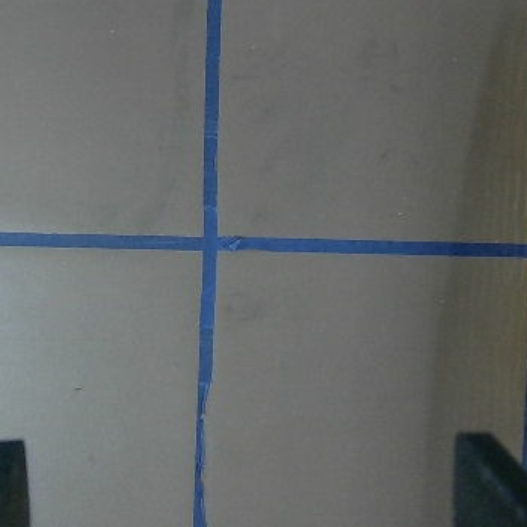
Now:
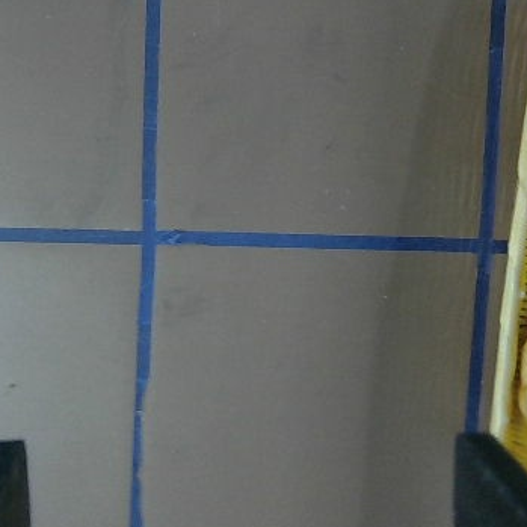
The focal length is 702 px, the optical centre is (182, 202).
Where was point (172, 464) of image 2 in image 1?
[233, 467]
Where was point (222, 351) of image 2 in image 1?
[282, 355]
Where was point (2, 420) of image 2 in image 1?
[67, 423]
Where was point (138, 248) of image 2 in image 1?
[199, 254]
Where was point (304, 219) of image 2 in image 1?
[362, 225]
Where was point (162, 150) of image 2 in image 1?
[223, 158]
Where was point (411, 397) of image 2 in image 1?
[469, 401]
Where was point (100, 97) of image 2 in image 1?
[163, 108]
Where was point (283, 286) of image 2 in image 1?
[341, 291]
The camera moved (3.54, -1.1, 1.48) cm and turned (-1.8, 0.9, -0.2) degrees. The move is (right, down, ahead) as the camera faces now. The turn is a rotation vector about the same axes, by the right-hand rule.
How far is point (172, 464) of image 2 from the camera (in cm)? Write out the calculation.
Same point in image 1: (233, 467)
Lens distortion: small
Corrected for the turn = (233, 467) rotated by (1.8, -0.9, 0.2) degrees = (221, 442)
Disparity in x = 221 − 172 = 49 px
Pixels from centre = 221 − 182 = 39 px
Depth = (focal length × move right − pixels from centre × move ahead) ÷ disparity = (702 × 3.54 − 39 × 1.48) ÷ 49 = (2485.08 − 57.72) ÷ 49 = 2427.36 ÷ 49 = 49.5 cm
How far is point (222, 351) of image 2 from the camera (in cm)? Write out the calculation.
Same point in image 1: (282, 355)
Lens distortion: small
Corrected for the turn = (282, 355) rotated by (1.8, -0.9, 0.2) degrees = (270, 332)
Disparity in x = 270 − 222 = 48 px
Pixels from centre = 270 − 182 = 88 px
Depth = (focal length × move right − pixels from centre × move ahead) ÷ disparity = (702 × 3.54 − 88 × 1.48) ÷ 48 = (2485.08 − 130.24) ÷ 48 = 2354.84 ÷ 48 = 49.1 cm
